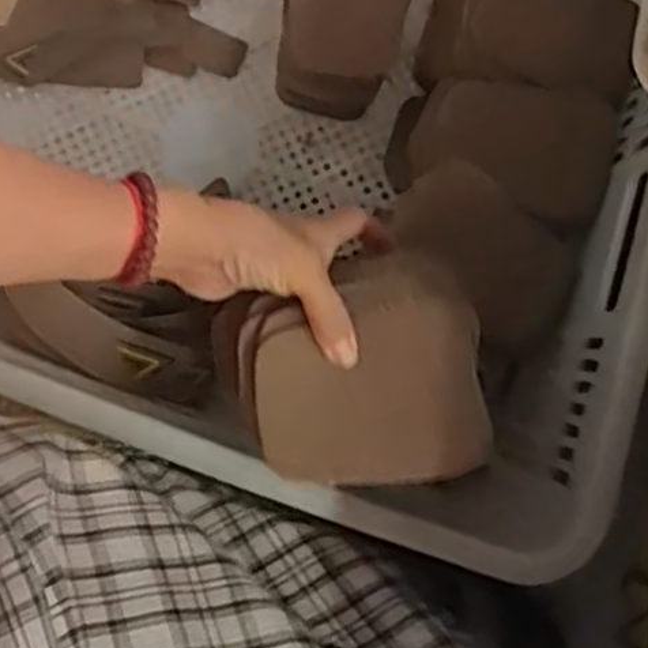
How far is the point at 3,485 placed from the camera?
1.217ft

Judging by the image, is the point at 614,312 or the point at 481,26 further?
the point at 481,26

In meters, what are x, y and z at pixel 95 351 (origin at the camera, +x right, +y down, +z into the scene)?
(-0.150, 0.017, 0.580)

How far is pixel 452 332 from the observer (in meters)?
0.470

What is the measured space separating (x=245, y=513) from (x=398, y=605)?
95mm

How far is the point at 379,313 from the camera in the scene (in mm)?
483

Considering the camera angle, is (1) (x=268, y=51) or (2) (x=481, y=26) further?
(1) (x=268, y=51)

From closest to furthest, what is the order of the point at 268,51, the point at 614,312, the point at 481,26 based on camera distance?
the point at 614,312
the point at 481,26
the point at 268,51

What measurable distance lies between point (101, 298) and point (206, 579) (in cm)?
24.9

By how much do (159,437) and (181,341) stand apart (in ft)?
0.351

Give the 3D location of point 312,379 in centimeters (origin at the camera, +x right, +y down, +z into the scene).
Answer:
(-0.7, 2.8, 48.3)

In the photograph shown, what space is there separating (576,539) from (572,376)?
0.115m

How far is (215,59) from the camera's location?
28.13 inches

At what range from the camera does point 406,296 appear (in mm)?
484

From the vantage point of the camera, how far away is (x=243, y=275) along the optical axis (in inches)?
18.22

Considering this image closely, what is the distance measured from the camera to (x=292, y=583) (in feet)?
1.660

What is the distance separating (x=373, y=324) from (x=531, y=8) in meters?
0.301

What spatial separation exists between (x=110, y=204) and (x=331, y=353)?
0.474 ft

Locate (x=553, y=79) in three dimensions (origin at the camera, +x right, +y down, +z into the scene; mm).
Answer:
(163, -175, 626)

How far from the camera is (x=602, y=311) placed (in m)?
0.582

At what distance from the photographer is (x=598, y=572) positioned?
2.886 feet

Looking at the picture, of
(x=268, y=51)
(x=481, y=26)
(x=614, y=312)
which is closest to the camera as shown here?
(x=614, y=312)
